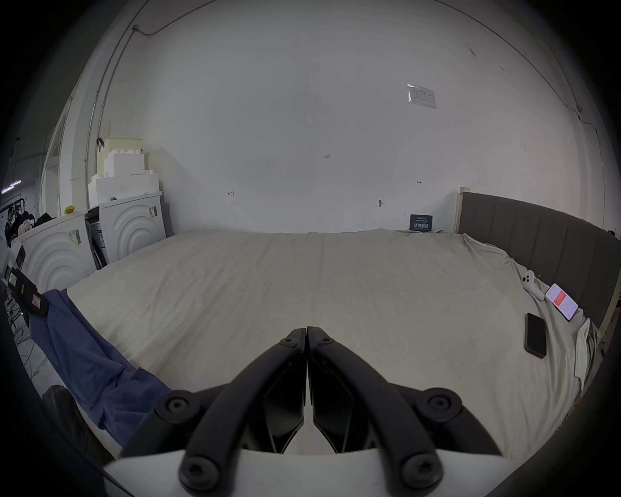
### What depth would a depth sensor at the camera report for the spot at pixel [192, 124]?
About 97.0 cm.

### Where along the depth axis is the spot at pixel [268, 337], counting from the camera?
About 31.7 cm.

### How far away from the viewer does the spot at pixel [348, 300] sit?
About 42.8 cm.

### Which sits in front relative to the camera, the spot at pixel [440, 280] or the spot at pixel [339, 183]?
The spot at pixel [440, 280].

